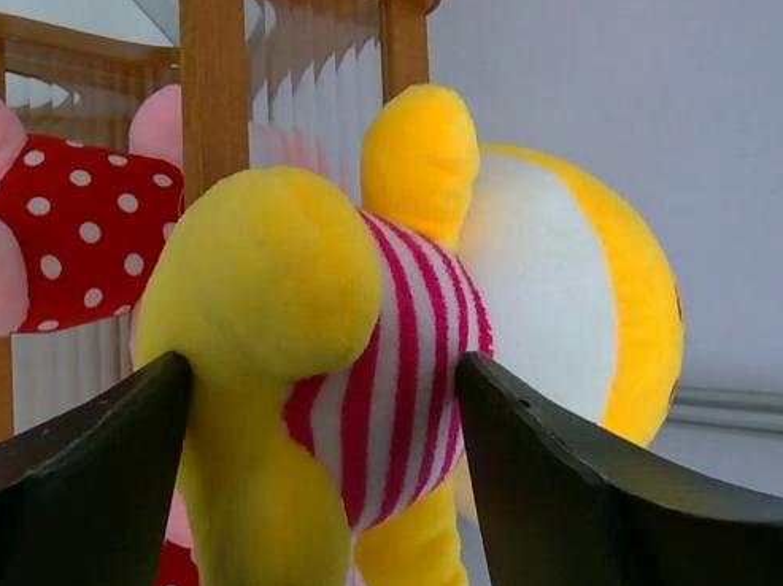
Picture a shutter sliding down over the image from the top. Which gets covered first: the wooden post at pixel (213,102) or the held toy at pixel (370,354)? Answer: The wooden post
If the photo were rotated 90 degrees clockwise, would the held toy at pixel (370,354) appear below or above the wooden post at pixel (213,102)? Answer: Below
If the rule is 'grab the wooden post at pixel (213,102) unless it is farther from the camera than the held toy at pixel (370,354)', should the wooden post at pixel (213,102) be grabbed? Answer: No
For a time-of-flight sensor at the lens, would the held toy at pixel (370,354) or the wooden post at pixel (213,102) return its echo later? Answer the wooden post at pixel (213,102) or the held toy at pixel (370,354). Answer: The wooden post
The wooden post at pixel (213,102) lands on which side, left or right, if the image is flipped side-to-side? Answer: Right
